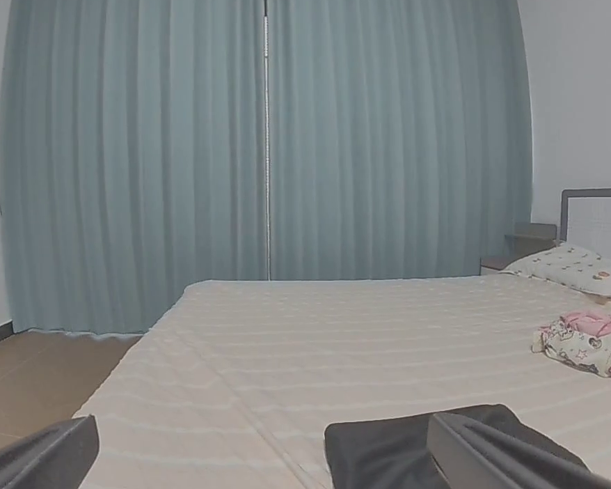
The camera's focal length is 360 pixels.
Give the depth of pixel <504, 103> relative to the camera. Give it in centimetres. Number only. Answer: 207.6
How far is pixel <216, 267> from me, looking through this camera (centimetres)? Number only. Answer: 194.7
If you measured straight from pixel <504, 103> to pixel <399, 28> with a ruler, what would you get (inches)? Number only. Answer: 31.8
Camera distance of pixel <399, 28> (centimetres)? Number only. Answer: 193.9
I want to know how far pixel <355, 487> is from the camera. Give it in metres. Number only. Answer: 0.371
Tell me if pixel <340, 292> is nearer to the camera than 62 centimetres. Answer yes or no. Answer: no
